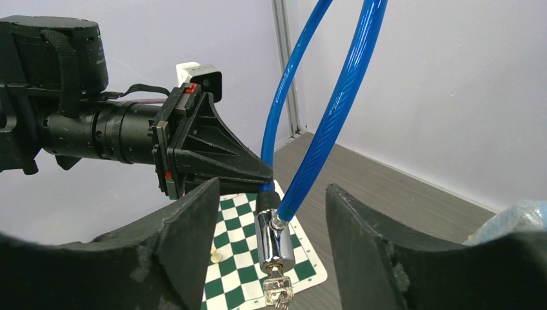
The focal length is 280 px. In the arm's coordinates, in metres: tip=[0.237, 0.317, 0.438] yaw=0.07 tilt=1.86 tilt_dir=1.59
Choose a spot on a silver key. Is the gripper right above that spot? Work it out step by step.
Silver key: at (277, 289)
Going straight down, the gripper lands at: (285, 257)
Offset right in the picture ~ -0.005 m
Offset up in the picture ~ -0.020 m
Picture right, in the arm's axes = (cos(yaw), sin(yaw)) = (cos(0.07), sin(0.07)) = (0.998, 0.070)
Picture up, in the arm's axes = (-sin(yaw), cos(yaw)) = (-0.070, 0.998)
Move = offset right * picture right + offset up * picture up = -0.005 * (0.998, 0.070) + (-0.020) * (-0.070, 0.998) = (-0.004, -0.020) m
New position = tip + move = (0.237, 0.317) + (-0.004, -0.020) = (0.233, 0.297) m
Distance to move = sqrt((-0.004)**2 + (-0.020)**2) = 0.02040 m
Lined up (within 0.02 m)? 0.02040 >= 0.02, so no
